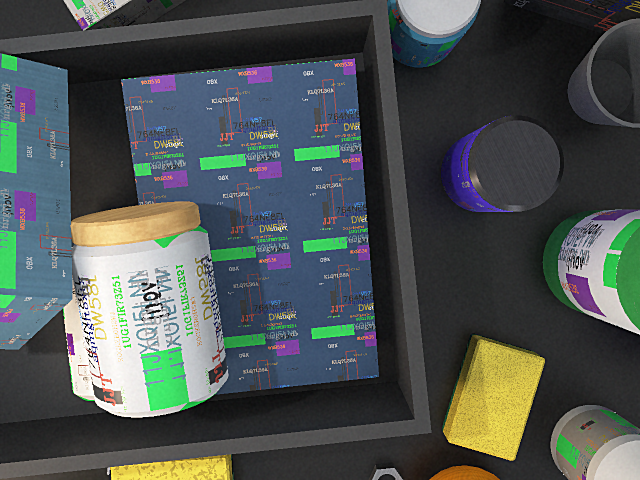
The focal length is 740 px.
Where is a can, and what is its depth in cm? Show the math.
Pixel: (504, 166)
Opposite edges: (502, 117), (502, 211)
Apparent span = 211 − 117 = 94 px
Actual span ≈ 6.4 cm
Distance = focal length × actual span ÷ apparent span = 740 × 6.4 ÷ 94 = 50.4 cm
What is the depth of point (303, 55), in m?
0.604
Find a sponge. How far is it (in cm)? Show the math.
Pixel: (492, 397)
Opposite edges: (476, 450), (508, 344)
Apparent span = √((508 − 476)² + (450 − 344)²) = 111 px
Actual span ≈ 9.0 cm
Distance = focal length × actual span ÷ apparent span = 740 × 9.0 ÷ 111 = 60.0 cm
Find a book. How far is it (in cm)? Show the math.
Pixel: (269, 211)
Opposite edges: (238, 69), (266, 388)
Apparent span = √((266 − 238)² + (388 − 69)²) = 320 px
Actual span ≈ 23.6 cm
Distance = focal length × actual span ÷ apparent span = 740 × 23.6 ÷ 320 = 54.6 cm
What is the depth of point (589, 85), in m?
0.544
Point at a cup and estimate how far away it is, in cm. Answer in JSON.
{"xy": [610, 78], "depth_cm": 61.7}
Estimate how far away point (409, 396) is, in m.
0.531
